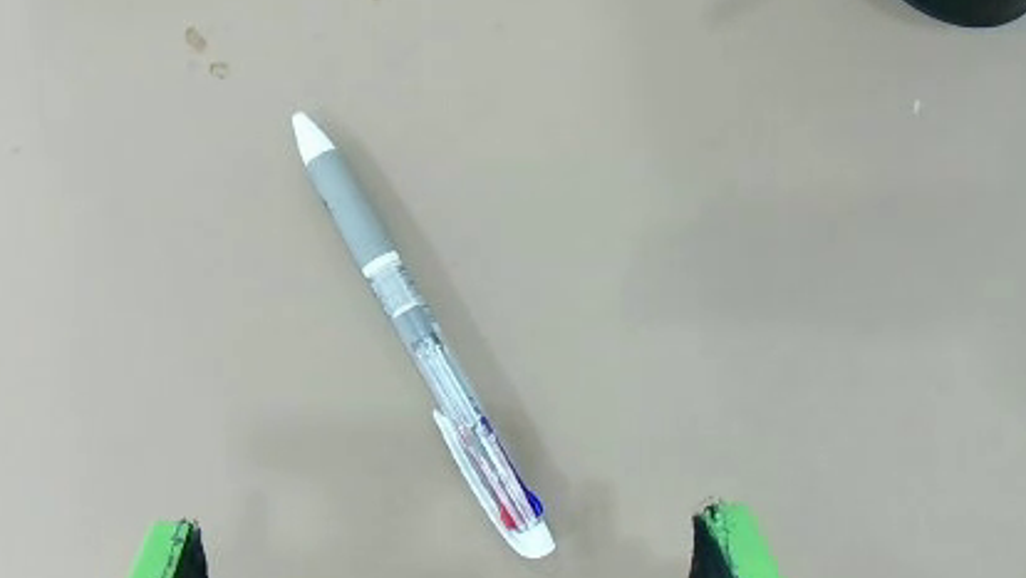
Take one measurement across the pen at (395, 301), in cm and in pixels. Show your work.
Real size: about 13.9 cm
Edges: (293, 122), (540, 556)
Size in the image = sqrt((540 - 293)^2 + (556 - 122)^2) = 499 px
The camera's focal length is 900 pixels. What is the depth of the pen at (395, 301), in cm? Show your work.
Distance = focal length * real size / size in the image = 900 * 13.9 / 499 = 25.1 cm
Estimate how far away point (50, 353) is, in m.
0.266
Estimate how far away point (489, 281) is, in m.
0.249
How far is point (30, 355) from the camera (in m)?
0.267
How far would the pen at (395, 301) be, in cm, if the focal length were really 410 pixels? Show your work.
Distance = focal length * real size / size in the image = 410 * 13.9 / 499 = 11.4 cm
